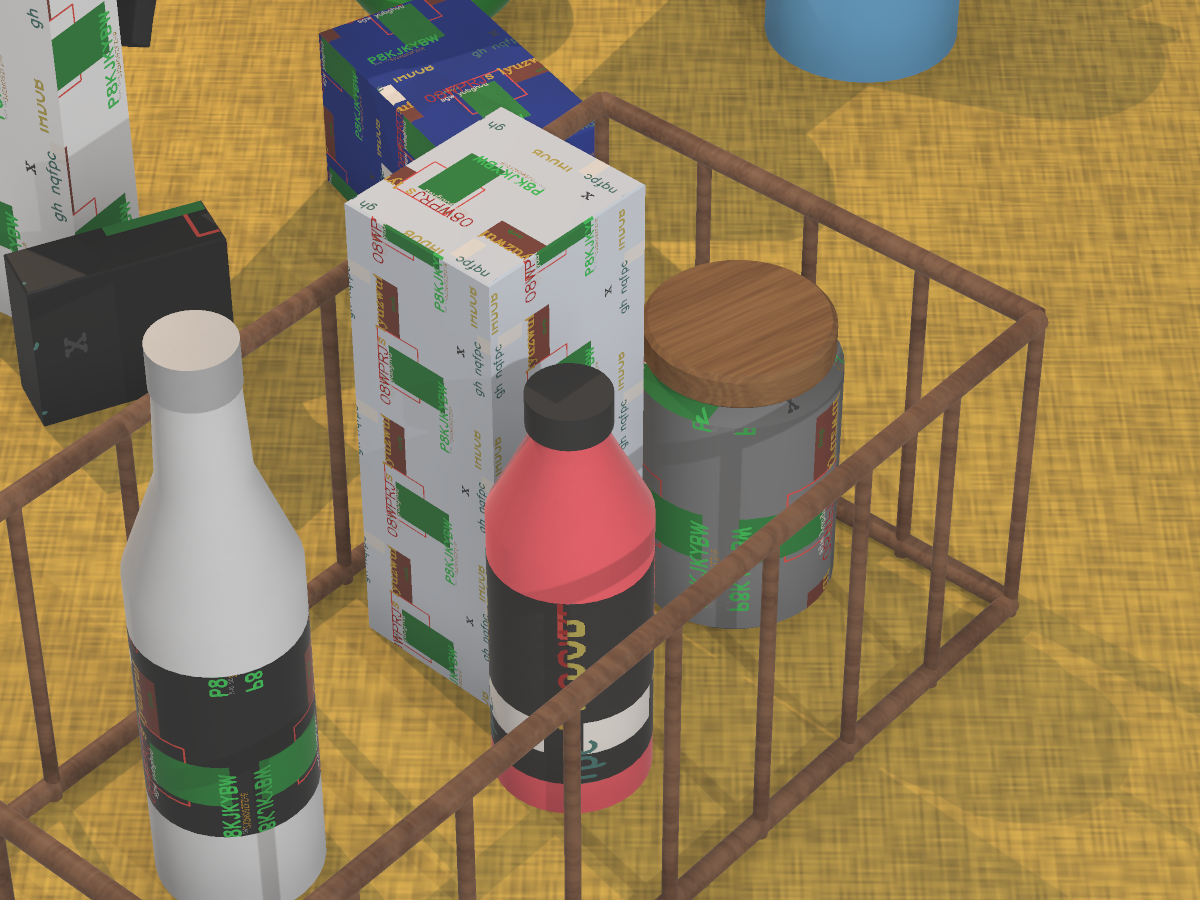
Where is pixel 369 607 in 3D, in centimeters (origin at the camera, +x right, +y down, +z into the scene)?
(-8.6, 5.9, 133.4)

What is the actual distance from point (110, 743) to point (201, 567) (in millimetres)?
170

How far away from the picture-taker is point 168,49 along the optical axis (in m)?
1.631

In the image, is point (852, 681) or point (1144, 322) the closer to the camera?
point (852, 681)

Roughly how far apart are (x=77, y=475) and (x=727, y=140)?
34.4 centimetres

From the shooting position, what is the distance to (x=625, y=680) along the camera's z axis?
123.6cm

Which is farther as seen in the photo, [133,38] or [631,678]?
[133,38]

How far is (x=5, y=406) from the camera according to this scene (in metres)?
1.440

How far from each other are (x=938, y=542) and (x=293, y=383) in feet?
1.015

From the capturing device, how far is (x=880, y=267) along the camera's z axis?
59.38 inches

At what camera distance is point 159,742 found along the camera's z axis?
3.897 feet

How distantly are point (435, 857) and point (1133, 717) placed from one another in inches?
10.29

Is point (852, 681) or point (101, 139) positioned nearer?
point (852, 681)

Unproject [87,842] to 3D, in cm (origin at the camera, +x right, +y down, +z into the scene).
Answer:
(-18.0, 13.8, 125.9)

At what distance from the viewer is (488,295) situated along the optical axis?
1180 millimetres

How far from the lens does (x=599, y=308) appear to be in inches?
48.55

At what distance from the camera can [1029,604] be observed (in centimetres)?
135.1
